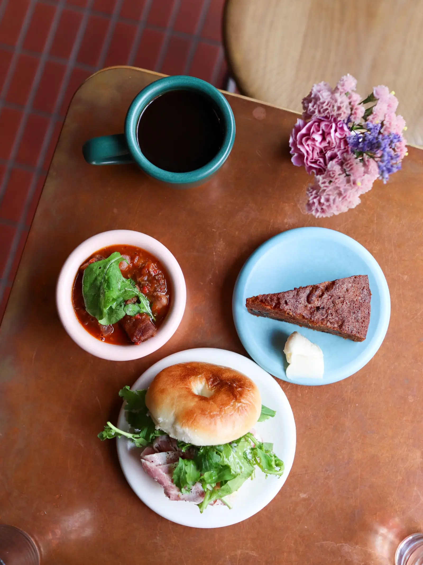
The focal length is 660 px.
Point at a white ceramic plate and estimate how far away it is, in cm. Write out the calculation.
Position in the image: (264, 429)
Edges: (159, 514), (275, 380)
Size in the image = √((275 − 159)² + (514 − 380)²) = 177 px
True size ≈ 16.5 cm
Depth = focal length × true size / size in the image = 660 × 16.5 / 177 = 61.5 cm
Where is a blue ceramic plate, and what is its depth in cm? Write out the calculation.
Position in the image: (304, 270)
Edges: (268, 240), (356, 371)
Size in the image = √((356 − 268)² + (371 − 240)²) = 158 px
True size ≈ 15.3 cm
Depth = focal length × true size / size in the image = 660 × 15.3 / 158 = 63.9 cm
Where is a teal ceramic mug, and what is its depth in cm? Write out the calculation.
Position in the image: (129, 140)
Edges: (83, 156), (232, 115)
Size in the image = √((232 − 83)² + (156 − 115)²) = 155 px
True size ≈ 13.4 cm
Depth = focal length × true size / size in the image = 660 × 13.4 / 155 = 57.1 cm
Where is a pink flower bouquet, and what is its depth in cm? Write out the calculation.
Position in the image: (347, 143)
Edges: (322, 217), (375, 87)
Size in the image = √((375 − 322)² + (217 − 87)²) = 140 px
True size ≈ 11.9 cm
Depth = focal length × true size / size in the image = 660 × 11.9 / 140 = 56.1 cm
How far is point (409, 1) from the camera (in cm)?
70.3
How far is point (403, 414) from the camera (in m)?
0.642
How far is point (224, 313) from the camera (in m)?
0.646
